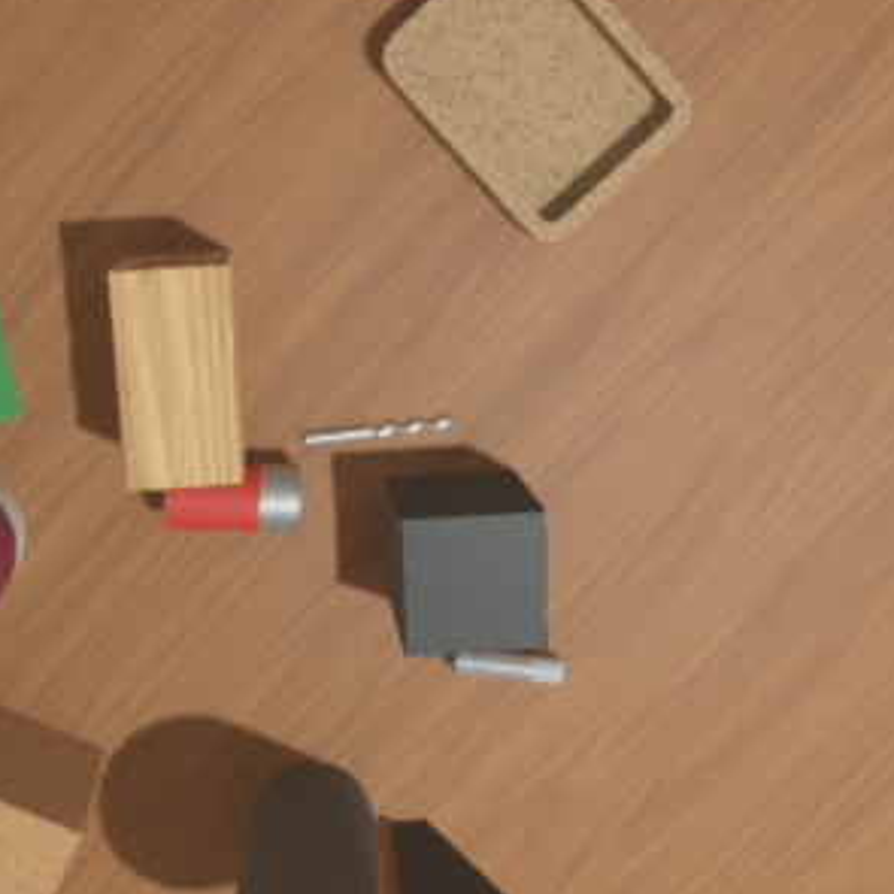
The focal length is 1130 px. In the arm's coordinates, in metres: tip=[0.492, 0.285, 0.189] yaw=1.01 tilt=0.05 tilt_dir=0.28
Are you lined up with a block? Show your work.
Block: pixel (177, 371)
Spot straight below the gripper: (191, 351)
Gap right in the picture ≈ -0.005 m
Gap up in the picture ≈ -0.007 m
Picture right, in the arm's axes = (cos(yaw), sin(yaw)) = (cos(1.01), sin(1.01)) = (0.532, 0.847)
Picture up, in the arm's axes = (-sin(yaw), cos(yaw)) = (-0.847, 0.532)
Move = gap right × picture right + gap up × picture up = -0.005 × (0.532, 0.847) + (-0.007) × (-0.847, 0.532) = (0.003, -0.008) m
Goal = tip + move = (0.492, 0.285) + (0.003, -0.008) = (0.495, 0.277) m
Length of the move = √(0.003² + (-0.008)²) = 0.009 m
Lined up (within 0.02 m)? 0.009 < 0.02, so yes
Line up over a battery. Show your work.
Battery: pixel (240, 504)
Spot straight below the gripper: (191, 351)
Gap right in the picture ≈ 0.016 m
Gap up in the picture ≈ -0.062 m
Picture right, in the arm's axes = (cos(yaw), sin(yaw)) = (cos(1.01), sin(1.01)) = (0.532, 0.847)
Picture up, in the arm's axes = (-sin(yaw), cos(yaw)) = (-0.847, 0.532)
Move = gap right × picture right + gap up × picture up = 0.016 × (0.532, 0.847) + (-0.062) × (-0.847, 0.532) = (0.061, -0.019) m
Goal = tip + move = (0.492, 0.285) + (0.061, -0.019) = (0.553, 0.266) m
Length of the move = √(0.061² + (-0.019)²) = 0.064 m
Lined up before moving (within 0.02 m)? 0.064 ≥ 0.02, so no
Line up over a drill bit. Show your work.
Drill bit: pixel (371, 431)
Spot straight below the gripper: (191, 351)
Gap right in the picture ≈ 0.066 m
Gap up in the picture ≈ -0.041 m
Picture right, in the arm's axes = (cos(yaw), sin(yaw)) = (cos(1.01), sin(1.01)) = (0.532, 0.847)
Picture up, in the arm's axes = (-sin(yaw), cos(yaw)) = (-0.847, 0.532)
Move = gap right × picture right + gap up × picture up = 0.066 × (0.532, 0.847) + (-0.041) × (-0.847, 0.532) = (0.070, 0.034) m
Goal = tip + move = (0.492, 0.285) + (0.070, 0.034) = (0.562, 0.319) m
Length of the move = √(0.070² + 0.034²) = 0.078 m
Lined up before moving (within 0.02 m)? 0.078 ≥ 0.02, so no
